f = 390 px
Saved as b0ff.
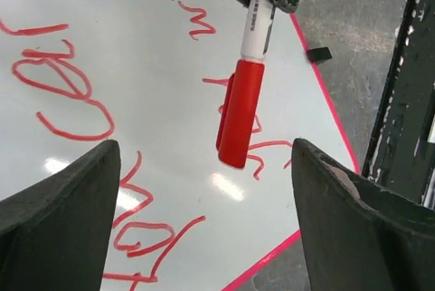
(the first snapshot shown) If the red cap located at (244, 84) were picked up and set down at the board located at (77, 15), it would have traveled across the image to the left.
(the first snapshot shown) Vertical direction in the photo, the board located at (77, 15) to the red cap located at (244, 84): down.
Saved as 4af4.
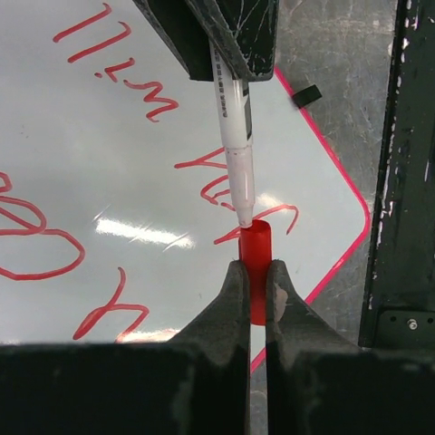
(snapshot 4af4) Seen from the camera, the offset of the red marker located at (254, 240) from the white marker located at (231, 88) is 0.6 cm to the right, 4.5 cm down and 2.3 cm forward.
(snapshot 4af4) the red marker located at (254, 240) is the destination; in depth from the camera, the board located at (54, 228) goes closer
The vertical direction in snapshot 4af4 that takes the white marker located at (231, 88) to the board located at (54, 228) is down.
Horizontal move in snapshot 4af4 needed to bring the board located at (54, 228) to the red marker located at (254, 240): right.
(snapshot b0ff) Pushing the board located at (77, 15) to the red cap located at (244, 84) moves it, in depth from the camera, closer
